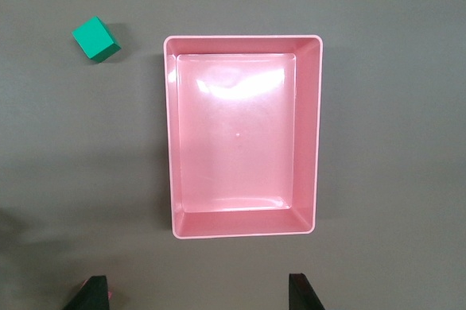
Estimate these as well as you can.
Question: Should the TCP slide left or right to align with the pink plastic tray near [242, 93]? Tell me briefly.
Answer: I'd say right.

Question: Before grasping, in my camera's picture, do I need to go up or down to point straight at the pink plastic tray? Tell me briefly.
Answer: I'd say up.

Question: If the end effector travels 7 inches straight along where it's pointed, does it stop short of the pink plastic tray?
Answer: yes

